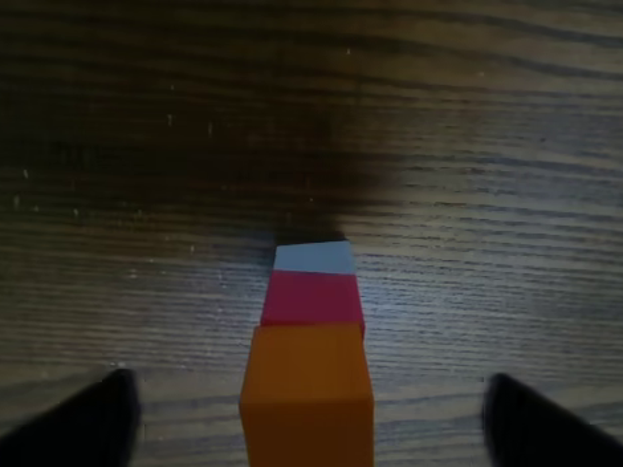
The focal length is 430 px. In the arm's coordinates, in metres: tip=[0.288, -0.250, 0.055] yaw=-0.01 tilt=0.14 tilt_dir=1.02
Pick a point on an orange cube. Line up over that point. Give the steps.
Orange cube: at (304, 406)
Spot straight below the gripper: (305, 398)
Gap right in the image ≈ 0.000 m
Gap up in the image ≈ 0.009 m
Image right, in the arm's axes = (cos(yaw), sin(yaw)) = (cos(-0.01), sin(-0.01)) = (1.000, -0.010)
Image up, in the arm's axes = (-sin(yaw), cos(yaw)) = (0.010, 1.000)
Move = gap right × image right + gap up × image up = 0.000 × (1.000, -0.010) + 0.009 × (0.010, 1.000) = (0.000, 0.009) m
New position = tip + move = (0.288, -0.250) + (0.000, 0.009) = (0.288, -0.241) m
Distance to move = √(0.000² + 0.009²) = 0.009 m
Lined up to begin with (within 0.02 m)? 0.009 < 0.02, so yes
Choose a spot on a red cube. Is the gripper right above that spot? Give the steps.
Red cube: at (313, 299)
Spot straight below the gripper: (305, 398)
Gap right in the image ≈ 0.003 m
Gap up in the image ≈ 0.012 m
Image right, in the arm's axes = (cos(yaw), sin(yaw)) = (cos(-0.01), sin(-0.01)) = (1.000, -0.010)
Image up, in the arm's axes = (-sin(yaw), cos(yaw)) = (0.010, 1.000)
Move = gap right × image right + gap up × image up = 0.003 × (1.000, -0.010) + 0.012 × (0.010, 1.000) = (0.003, 0.012) m
New position = tip + move = (0.288, -0.250) + (0.003, 0.012) = (0.291, -0.238) m
Distance to move = √(0.003² + 0.012²) = 0.012 m
Lined up (within 0.02 m)? 0.012 < 0.02, so yes
